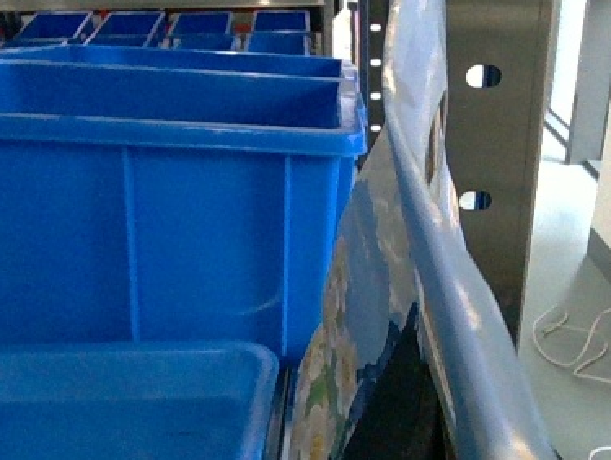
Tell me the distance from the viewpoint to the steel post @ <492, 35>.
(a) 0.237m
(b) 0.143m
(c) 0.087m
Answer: a
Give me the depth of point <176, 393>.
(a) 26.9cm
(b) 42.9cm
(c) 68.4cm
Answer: b
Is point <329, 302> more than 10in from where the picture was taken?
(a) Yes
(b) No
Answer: b
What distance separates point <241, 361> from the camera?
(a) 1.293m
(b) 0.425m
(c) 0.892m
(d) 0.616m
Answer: b
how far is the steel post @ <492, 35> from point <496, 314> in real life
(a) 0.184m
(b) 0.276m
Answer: a
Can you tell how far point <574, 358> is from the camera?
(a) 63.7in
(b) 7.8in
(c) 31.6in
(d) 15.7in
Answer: a
